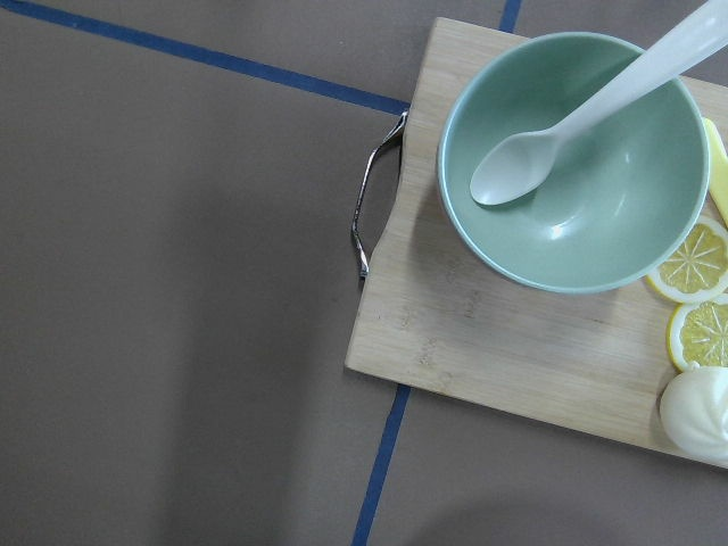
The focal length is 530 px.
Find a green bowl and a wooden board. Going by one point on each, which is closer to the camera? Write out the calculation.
Green bowl: at (618, 204), depth ≈ 30.9 cm
Wooden board: at (580, 363), depth ≈ 34.4 cm
Compare the depths: 30.9 < 34.4
Closer to the camera: green bowl
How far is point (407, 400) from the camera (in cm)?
35.6
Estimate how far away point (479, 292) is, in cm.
34.5
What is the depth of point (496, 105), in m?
0.301
